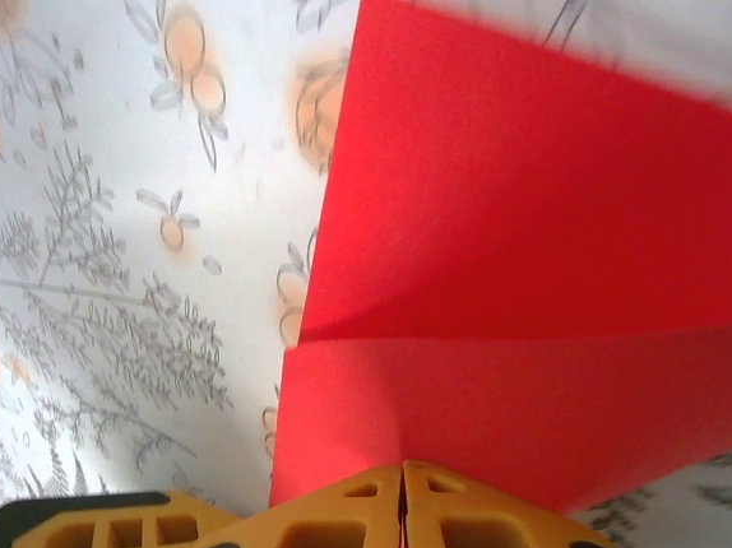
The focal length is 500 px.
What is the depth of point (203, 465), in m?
0.15
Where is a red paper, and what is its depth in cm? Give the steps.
Position in the image: (528, 194)
Edges: (535, 499), (574, 58)
Span in pixels = sqrt((574 - 535)^2 + (499 - 58)^2) = 443 px
Actual span: about 6.2 cm
Depth = focal length * actual span / span in pixels = 500 * 6.2 / 443 = 7.0 cm
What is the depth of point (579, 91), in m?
0.06
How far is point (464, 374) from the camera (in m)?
0.08
